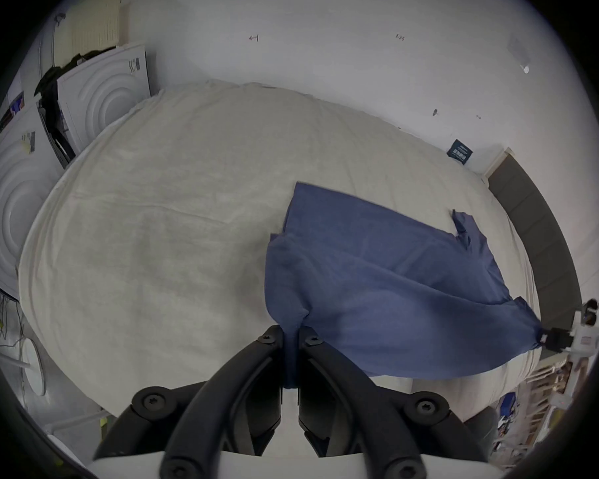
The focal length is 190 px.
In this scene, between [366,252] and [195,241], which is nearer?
[195,241]

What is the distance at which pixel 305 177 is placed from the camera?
35.9 cm

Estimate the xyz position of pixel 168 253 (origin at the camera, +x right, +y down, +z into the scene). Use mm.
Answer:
(-186, 19, 227)

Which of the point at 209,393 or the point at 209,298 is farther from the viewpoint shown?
the point at 209,298

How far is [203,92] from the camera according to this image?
22.10 inches

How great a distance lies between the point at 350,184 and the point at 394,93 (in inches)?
30.49

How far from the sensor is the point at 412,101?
680 millimetres

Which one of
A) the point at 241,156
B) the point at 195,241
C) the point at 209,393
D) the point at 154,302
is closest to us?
the point at 209,393

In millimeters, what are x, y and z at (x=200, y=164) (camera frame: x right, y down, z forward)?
(-195, -150, 324)

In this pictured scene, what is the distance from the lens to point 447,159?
0.745 meters

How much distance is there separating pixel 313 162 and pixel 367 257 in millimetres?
242

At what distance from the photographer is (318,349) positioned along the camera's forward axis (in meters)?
0.077

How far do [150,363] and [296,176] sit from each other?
0.388 meters

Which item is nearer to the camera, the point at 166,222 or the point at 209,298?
the point at 209,298

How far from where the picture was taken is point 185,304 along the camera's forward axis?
0.201m

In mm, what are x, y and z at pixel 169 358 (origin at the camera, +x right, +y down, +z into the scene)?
(-158, 145, 162)

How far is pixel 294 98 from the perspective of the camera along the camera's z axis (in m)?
0.636

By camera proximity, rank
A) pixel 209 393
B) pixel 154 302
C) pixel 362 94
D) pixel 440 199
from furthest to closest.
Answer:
pixel 362 94, pixel 440 199, pixel 154 302, pixel 209 393

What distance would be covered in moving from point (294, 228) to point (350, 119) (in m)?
0.602

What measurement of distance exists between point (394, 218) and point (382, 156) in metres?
0.268

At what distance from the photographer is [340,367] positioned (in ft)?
0.208

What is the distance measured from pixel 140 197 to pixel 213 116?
337 millimetres

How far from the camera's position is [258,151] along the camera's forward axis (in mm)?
377
